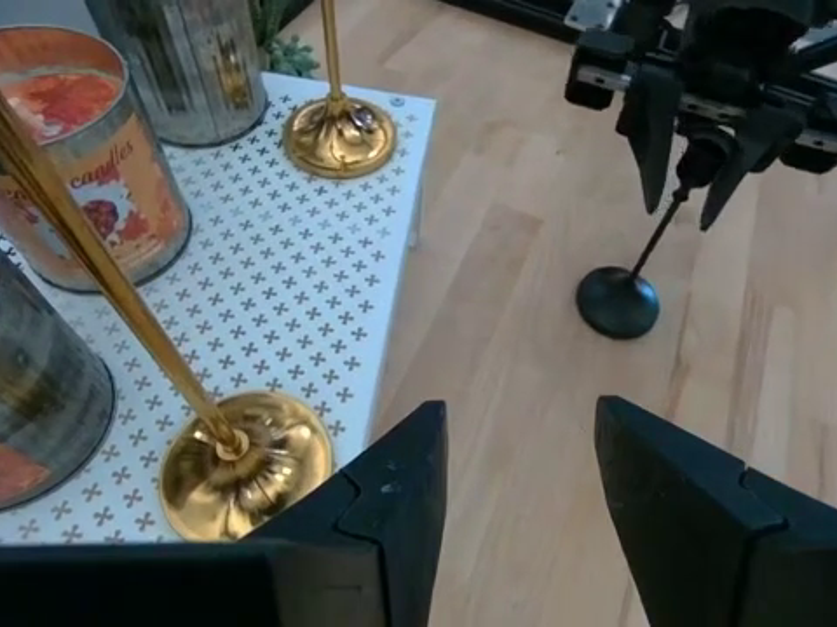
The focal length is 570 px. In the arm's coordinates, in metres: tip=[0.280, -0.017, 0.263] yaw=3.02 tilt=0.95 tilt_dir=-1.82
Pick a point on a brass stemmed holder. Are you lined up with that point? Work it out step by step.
Brass stemmed holder: at (248, 458)
Going straight down, the gripper lands at: (407, 605)
Error right in the image ≈ -0.074 m
Error up in the image ≈ 0.029 m
Image right, in the arm's axes = (cos(yaw), sin(yaw)) = (cos(3.02), sin(3.02)) = (-0.993, 0.121)
Image up, in the arm's axes = (-sin(yaw), cos(yaw)) = (-0.121, -0.993)
Move = error right × image right + error up × image up = -0.074 × (-0.993, 0.121) + 0.029 × (-0.121, -0.993) = (0.070, -0.038) m
Target = tip + move = (0.280, -0.017) + (0.070, -0.038) = (0.350, -0.055) m
Length of the move = √(0.070² + (-0.038)²) = 0.080 m
Lined up (within 0.02 m)? 0.080 ≥ 0.02, so no
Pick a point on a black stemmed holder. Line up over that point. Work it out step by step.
Black stemmed holder: at (618, 295)
Going straight down, the gripper lands at: (407, 605)
Error right in the image ≈ 0.157 m
Error up in the image ≈ 0.227 m
Image right, in the arm's axes = (cos(yaw), sin(yaw)) = (cos(3.02), sin(3.02)) = (-0.993, 0.121)
Image up, in the arm's axes = (-sin(yaw), cos(yaw)) = (-0.121, -0.993)
Move = error right × image right + error up × image up = 0.157 × (-0.993, 0.121) + 0.227 × (-0.121, -0.993) = (-0.183, -0.206) m
Target = tip + move = (0.280, -0.017) + (-0.183, -0.206) = (0.097, -0.223) m
Length of the move = √((-0.183)² + (-0.206)²) = 0.276 m
Already lined up (within 0.02 m)? 0.276 ≥ 0.02, so no
